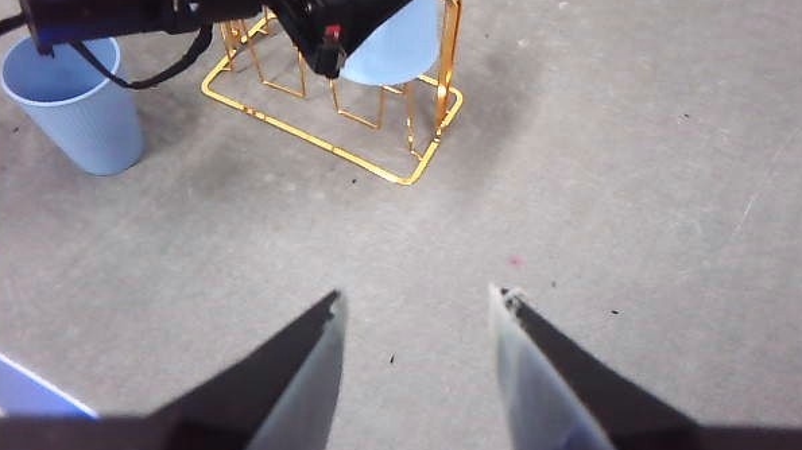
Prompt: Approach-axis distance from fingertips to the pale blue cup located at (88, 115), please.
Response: about 317 mm

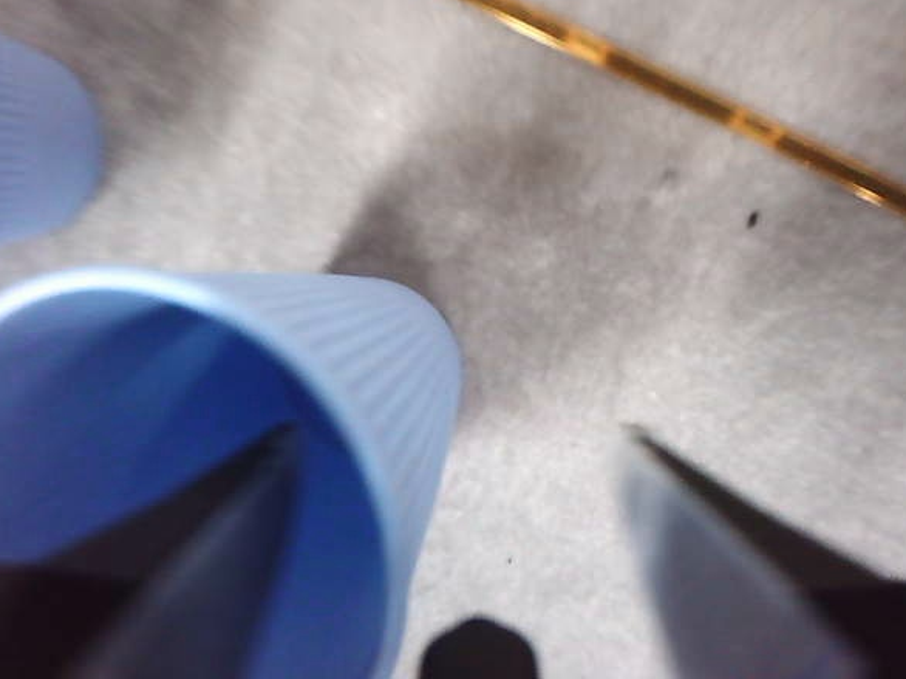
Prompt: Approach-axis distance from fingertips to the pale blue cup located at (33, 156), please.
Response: about 67 mm

